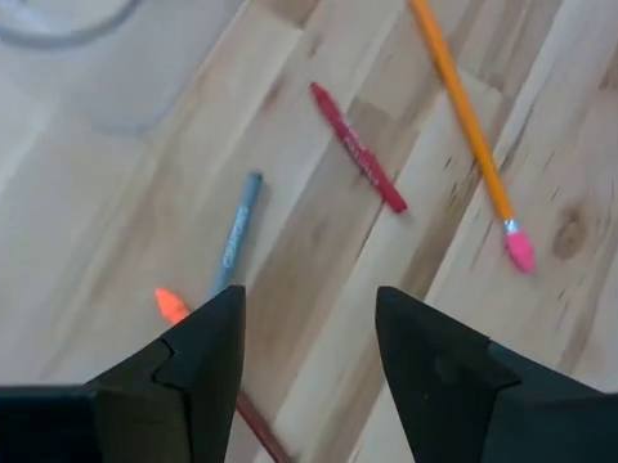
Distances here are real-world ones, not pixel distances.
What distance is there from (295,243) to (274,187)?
0.033m

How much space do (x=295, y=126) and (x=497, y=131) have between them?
122mm

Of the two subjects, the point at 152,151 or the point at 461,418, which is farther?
the point at 152,151

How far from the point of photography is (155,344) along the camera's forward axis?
69mm

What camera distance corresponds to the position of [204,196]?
0.717ft

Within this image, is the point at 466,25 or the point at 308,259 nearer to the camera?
the point at 308,259

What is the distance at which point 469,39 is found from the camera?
0.260 meters

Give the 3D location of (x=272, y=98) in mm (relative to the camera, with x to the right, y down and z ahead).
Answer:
(-21, -74, 232)

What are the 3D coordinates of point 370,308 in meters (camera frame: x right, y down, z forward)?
(0.033, 0.042, 0.229)

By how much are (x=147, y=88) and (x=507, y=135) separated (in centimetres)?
21.0

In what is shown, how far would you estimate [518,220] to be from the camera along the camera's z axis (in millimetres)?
252

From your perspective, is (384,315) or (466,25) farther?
(466,25)

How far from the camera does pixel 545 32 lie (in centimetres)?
27.1

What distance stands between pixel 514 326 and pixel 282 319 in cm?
13.3

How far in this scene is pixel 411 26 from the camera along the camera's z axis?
0.254m

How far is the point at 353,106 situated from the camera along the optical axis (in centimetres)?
24.1

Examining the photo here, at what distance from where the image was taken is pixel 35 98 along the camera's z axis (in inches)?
8.16

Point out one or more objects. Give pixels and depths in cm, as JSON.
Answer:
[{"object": "grey crayon", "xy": [236, 237], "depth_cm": 21.6}]
